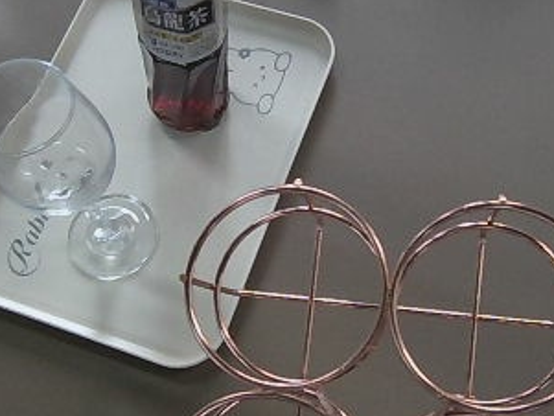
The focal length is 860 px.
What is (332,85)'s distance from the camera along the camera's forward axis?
69.1 cm

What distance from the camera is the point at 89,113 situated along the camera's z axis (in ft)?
1.634

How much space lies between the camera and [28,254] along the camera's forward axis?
65.3 cm

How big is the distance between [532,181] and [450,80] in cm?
10.6

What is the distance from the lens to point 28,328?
2.073ft

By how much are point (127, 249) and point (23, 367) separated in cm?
11.4

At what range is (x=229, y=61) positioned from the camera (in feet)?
2.319

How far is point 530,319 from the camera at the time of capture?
602mm

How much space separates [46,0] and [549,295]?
48.1 centimetres

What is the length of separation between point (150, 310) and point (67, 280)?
0.069m

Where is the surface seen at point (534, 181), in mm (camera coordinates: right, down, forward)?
(194, -20, 643)

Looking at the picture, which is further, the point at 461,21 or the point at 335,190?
the point at 461,21

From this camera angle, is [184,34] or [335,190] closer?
[184,34]

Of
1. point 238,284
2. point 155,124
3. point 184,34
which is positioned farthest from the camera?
point 155,124

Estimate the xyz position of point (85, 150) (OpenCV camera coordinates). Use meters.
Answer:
(-0.112, -0.034, 0.505)

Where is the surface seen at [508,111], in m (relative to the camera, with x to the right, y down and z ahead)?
(0.181, -0.075, 0.667)

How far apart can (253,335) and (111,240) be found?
0.132m

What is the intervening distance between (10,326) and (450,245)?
33.0 centimetres

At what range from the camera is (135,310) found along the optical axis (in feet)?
2.065

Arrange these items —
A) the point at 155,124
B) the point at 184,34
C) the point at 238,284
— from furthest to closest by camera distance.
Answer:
1. the point at 155,124
2. the point at 238,284
3. the point at 184,34

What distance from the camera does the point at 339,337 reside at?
610mm

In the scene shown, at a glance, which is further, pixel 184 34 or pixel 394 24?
pixel 394 24

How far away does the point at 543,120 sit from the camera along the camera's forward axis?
66.2 centimetres
